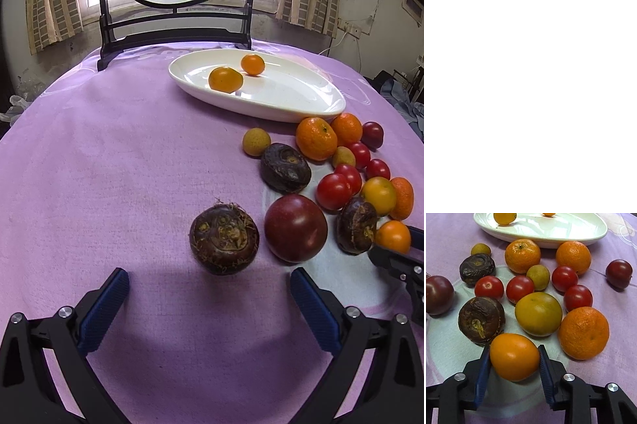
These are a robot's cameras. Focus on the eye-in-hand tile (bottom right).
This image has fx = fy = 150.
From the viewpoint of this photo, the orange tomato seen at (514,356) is four inches away.
